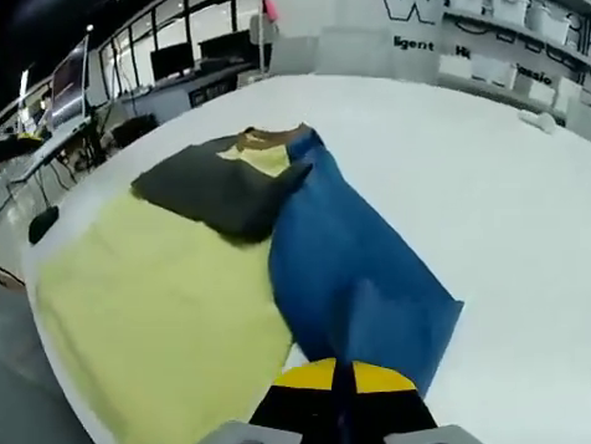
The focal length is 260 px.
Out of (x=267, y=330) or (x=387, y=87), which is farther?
(x=387, y=87)

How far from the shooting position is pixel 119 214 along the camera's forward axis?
319mm

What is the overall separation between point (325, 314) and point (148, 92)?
283.7 centimetres

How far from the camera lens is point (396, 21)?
6.036ft

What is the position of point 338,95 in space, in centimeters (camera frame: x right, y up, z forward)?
(10.7, 35.4, 66.4)

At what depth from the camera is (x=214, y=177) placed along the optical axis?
0.34 meters

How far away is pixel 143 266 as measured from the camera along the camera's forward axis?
23.2 centimetres

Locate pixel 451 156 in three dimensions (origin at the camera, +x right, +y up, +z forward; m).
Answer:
(0.233, 0.106, 0.342)

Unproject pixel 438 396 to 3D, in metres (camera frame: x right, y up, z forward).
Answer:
(0.082, -0.104, 0.114)

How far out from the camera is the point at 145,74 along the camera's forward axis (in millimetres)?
4181

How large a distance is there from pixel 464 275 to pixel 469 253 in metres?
0.03

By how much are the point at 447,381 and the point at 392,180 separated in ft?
0.76

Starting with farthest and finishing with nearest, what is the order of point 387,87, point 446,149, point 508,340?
point 387,87 → point 446,149 → point 508,340

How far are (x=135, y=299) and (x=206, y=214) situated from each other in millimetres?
117

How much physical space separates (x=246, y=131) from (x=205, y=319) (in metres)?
0.34

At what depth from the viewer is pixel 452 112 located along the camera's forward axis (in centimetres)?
53.0

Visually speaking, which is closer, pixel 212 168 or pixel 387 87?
pixel 212 168

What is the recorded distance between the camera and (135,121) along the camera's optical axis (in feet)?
7.07

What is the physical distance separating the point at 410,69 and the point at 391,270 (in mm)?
2613

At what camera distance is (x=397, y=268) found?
19.3 cm

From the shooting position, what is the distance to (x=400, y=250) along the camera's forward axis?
0.679 ft

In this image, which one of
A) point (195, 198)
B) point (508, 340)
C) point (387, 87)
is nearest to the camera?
point (508, 340)

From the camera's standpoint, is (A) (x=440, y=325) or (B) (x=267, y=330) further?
(B) (x=267, y=330)
